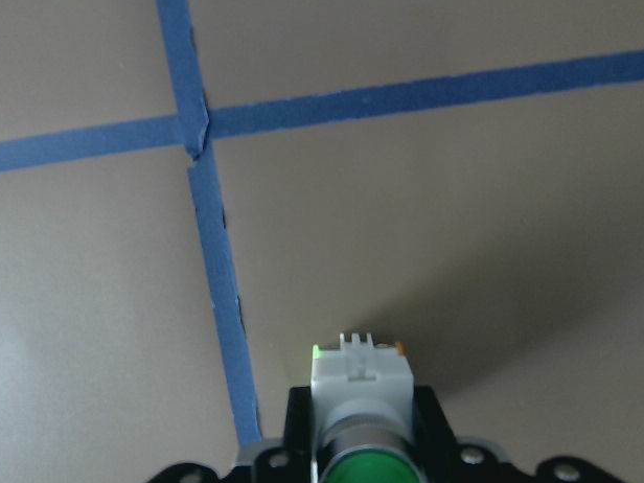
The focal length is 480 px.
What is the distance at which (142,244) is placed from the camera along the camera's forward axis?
0.560 ft

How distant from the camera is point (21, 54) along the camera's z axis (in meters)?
0.160

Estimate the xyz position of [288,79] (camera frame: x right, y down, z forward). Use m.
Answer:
(-0.011, -0.053, 0.159)

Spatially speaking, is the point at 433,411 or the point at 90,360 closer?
the point at 433,411

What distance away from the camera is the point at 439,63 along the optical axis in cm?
15.7

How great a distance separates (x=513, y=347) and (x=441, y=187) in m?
0.064

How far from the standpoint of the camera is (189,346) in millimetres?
177

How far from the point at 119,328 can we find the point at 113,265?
0.078 feet

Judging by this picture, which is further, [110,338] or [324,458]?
[110,338]

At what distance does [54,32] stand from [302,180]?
0.095 metres

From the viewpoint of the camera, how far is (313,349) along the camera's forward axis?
17.4 cm

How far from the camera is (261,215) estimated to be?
0.550ft

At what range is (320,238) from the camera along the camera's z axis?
0.169 m

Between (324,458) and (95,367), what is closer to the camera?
(324,458)

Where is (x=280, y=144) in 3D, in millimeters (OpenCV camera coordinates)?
(-14, -33, 163)

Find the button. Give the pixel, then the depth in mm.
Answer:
[361,381], 137 mm

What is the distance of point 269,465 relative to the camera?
11.0cm

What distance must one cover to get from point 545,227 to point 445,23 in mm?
76
